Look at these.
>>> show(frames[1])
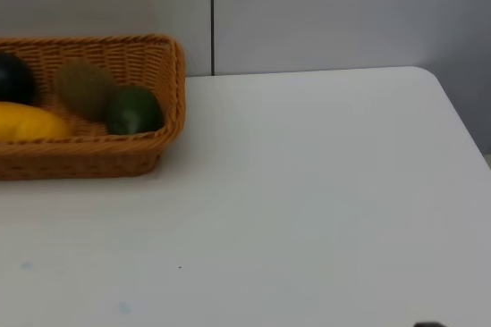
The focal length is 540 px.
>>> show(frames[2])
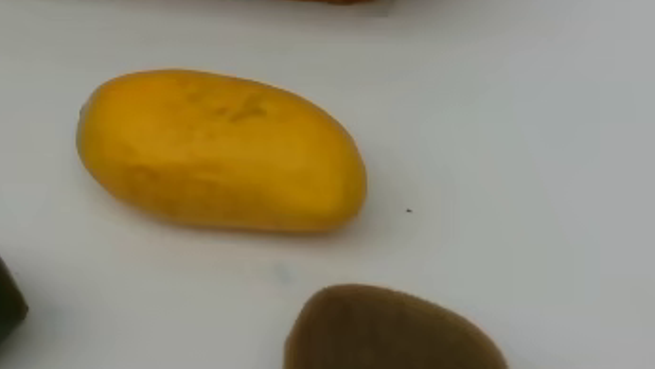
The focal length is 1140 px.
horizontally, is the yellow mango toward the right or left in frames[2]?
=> Left
